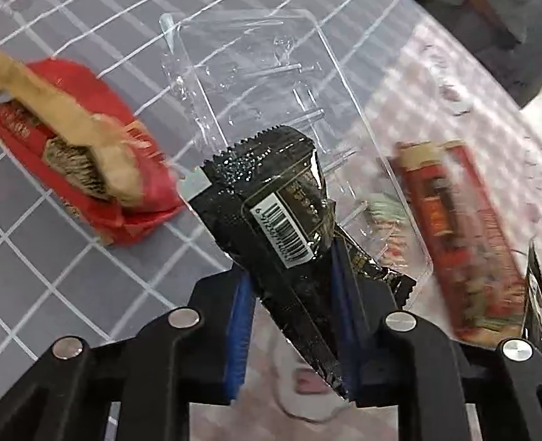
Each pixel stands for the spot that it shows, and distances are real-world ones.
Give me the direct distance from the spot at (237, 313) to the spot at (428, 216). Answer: 0.210 metres
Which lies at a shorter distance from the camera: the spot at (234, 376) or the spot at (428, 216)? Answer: The spot at (234, 376)
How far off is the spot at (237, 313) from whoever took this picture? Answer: 0.089 metres
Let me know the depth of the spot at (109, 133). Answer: 0.142 metres
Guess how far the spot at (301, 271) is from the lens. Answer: 0.107 metres
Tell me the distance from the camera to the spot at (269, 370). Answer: 0.196 metres
